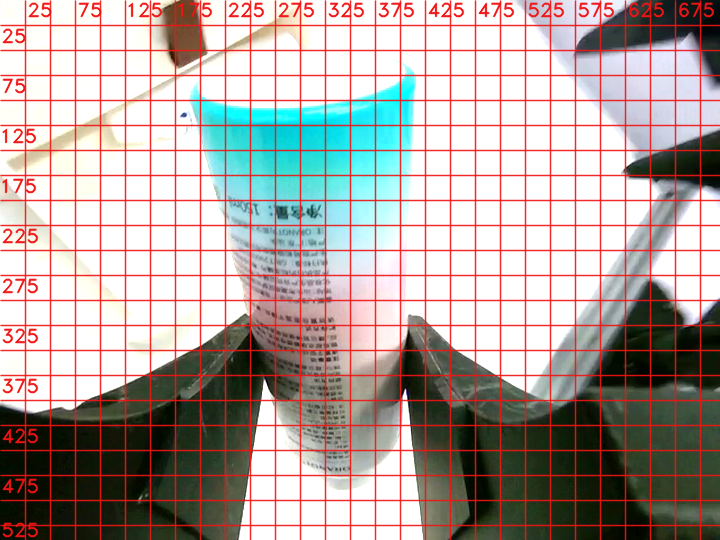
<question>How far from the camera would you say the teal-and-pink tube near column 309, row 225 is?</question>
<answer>8.3 cm</answer>
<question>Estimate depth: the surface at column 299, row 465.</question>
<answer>33.9 cm</answer>
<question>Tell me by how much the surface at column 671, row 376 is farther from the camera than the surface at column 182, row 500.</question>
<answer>35.9 cm</answer>
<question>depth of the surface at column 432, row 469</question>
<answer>9.5 cm</answer>
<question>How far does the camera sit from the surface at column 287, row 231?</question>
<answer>8.4 cm</answer>
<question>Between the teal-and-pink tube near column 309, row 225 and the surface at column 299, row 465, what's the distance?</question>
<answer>30.1 cm</answer>
